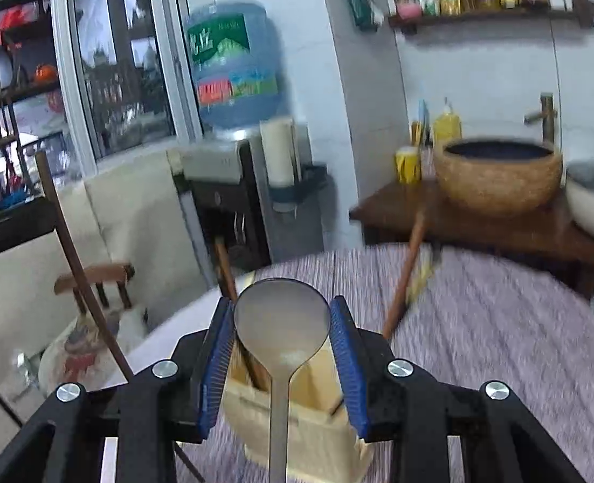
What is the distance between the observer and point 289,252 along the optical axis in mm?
1036

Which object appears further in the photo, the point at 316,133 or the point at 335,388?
the point at 316,133

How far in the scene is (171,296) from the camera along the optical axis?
1.103 metres

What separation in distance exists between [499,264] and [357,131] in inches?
22.23

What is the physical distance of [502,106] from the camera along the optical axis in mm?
871

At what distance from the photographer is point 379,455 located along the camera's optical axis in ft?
0.942

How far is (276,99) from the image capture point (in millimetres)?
927

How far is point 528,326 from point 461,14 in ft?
2.955

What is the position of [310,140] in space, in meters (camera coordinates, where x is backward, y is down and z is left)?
(-0.999, -0.314, -0.043)

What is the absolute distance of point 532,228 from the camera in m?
0.626

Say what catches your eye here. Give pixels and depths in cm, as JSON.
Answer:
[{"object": "metal spoon", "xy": [283, 326], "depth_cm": 11.6}, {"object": "purple striped cloth", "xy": [523, 359], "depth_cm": 34.2}]

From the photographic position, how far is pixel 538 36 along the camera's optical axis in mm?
673

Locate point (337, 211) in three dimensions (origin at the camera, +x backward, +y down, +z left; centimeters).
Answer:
(-105.2, -9.6, -13.0)

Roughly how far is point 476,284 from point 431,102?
0.797 m

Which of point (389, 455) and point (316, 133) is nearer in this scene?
point (389, 455)

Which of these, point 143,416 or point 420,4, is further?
point 420,4

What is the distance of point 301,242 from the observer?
106.6 centimetres

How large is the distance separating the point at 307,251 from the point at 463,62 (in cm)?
84.5
